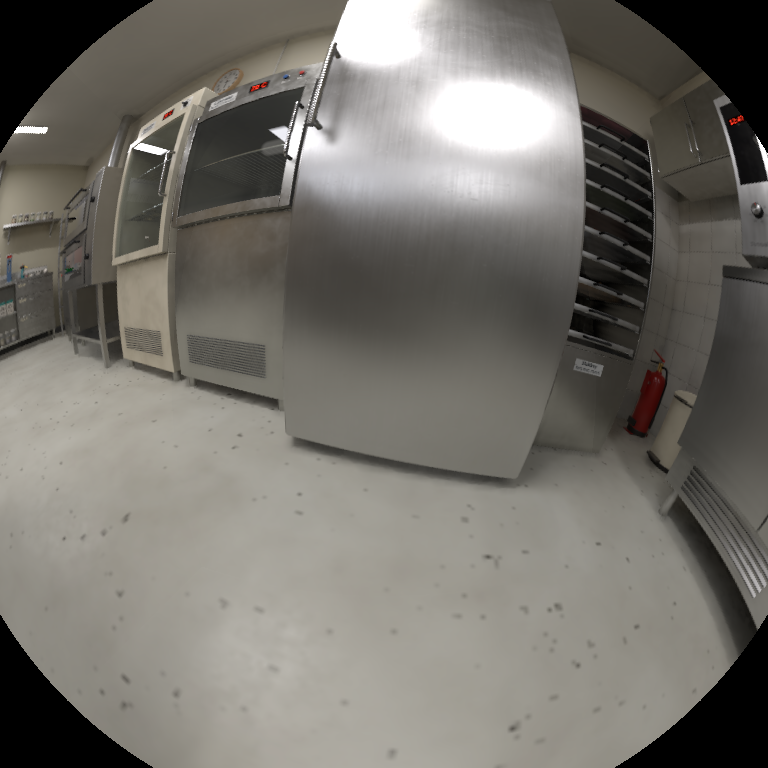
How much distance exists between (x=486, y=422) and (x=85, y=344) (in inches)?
130.88

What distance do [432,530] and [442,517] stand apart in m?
0.05

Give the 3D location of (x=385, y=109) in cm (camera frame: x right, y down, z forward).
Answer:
(0.4, -66.7, 41.3)

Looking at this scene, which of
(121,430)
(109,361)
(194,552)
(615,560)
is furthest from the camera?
(109,361)

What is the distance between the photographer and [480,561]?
0.48 meters

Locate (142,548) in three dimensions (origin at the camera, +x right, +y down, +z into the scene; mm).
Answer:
(-526, 358, 338)

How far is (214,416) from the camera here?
2.897 feet

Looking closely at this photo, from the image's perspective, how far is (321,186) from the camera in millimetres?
517

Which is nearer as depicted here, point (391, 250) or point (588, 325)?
point (391, 250)

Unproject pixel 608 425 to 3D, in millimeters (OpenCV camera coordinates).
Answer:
(954, 176, 860)

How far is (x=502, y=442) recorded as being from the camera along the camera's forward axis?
0.66m

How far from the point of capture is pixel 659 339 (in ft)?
3.52

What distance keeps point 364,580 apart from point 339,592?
0.185 ft

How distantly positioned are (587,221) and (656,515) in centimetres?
115.7

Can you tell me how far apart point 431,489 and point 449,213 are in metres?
0.70

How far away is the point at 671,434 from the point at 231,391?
2.09 m

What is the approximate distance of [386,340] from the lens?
2.055 ft

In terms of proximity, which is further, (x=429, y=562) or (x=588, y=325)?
(x=588, y=325)

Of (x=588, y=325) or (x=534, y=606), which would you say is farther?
(x=588, y=325)

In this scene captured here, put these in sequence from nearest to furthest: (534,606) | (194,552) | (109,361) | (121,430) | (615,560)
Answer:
(534,606) < (194,552) < (615,560) < (121,430) < (109,361)

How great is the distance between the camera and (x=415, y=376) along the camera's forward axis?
0.64 metres

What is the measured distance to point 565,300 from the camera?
508mm

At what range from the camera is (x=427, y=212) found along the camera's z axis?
50.5cm
